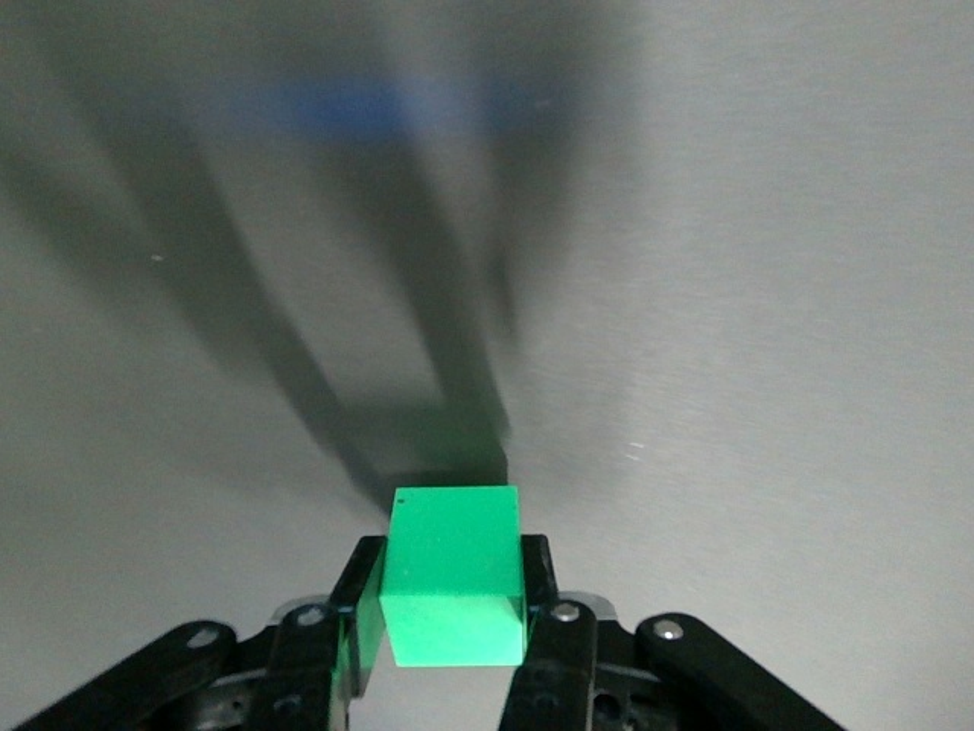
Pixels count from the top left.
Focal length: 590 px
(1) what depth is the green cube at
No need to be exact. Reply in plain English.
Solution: The green cube sits 6 inches from the camera.
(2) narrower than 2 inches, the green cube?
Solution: yes
